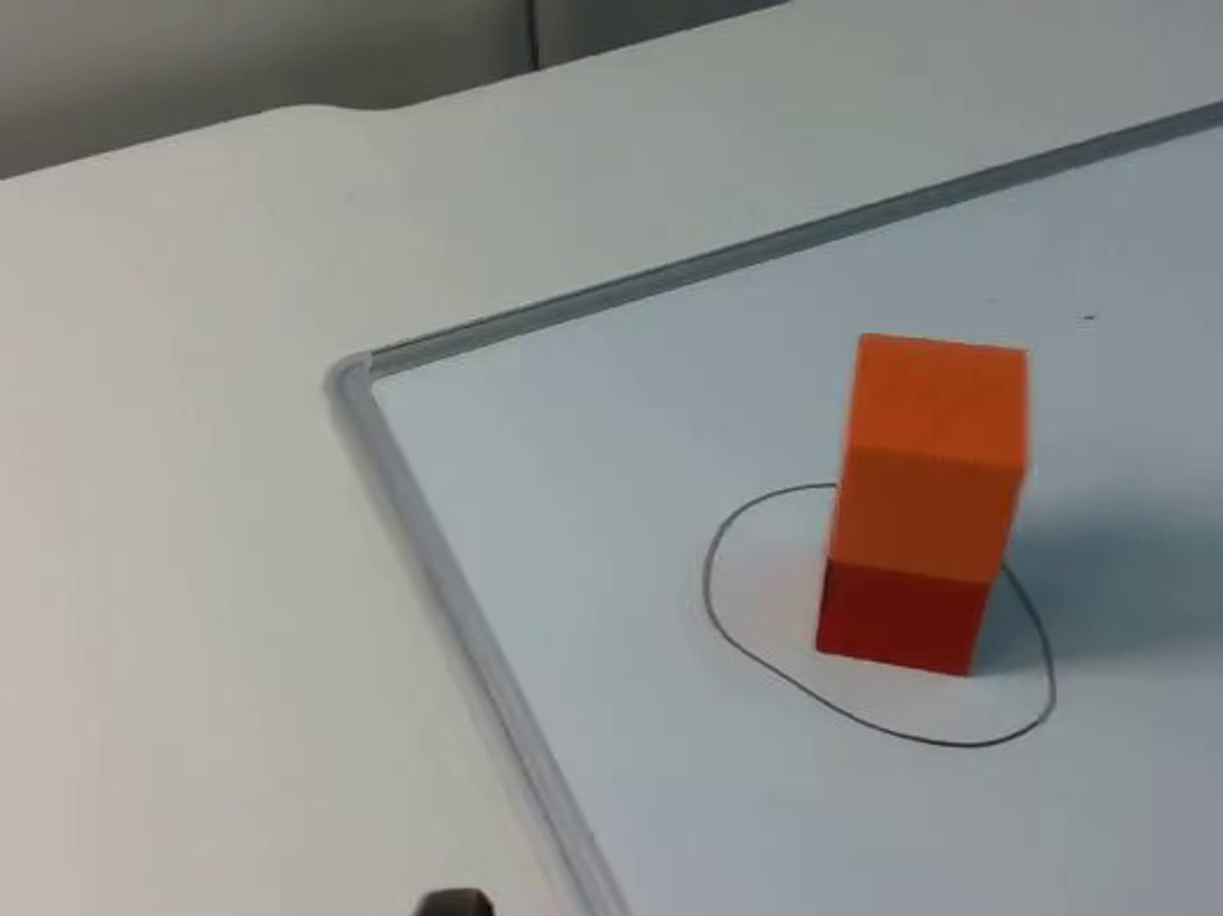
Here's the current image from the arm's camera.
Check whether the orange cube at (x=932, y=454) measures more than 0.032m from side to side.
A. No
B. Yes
B
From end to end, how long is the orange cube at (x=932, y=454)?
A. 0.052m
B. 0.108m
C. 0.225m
B
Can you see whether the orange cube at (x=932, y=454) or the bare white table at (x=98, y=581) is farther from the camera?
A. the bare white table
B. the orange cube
A
